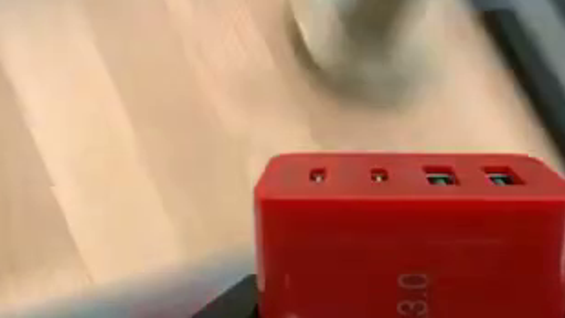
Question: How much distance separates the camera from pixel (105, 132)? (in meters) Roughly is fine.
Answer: 0.32 m

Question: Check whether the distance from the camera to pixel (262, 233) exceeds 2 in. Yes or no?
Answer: Yes

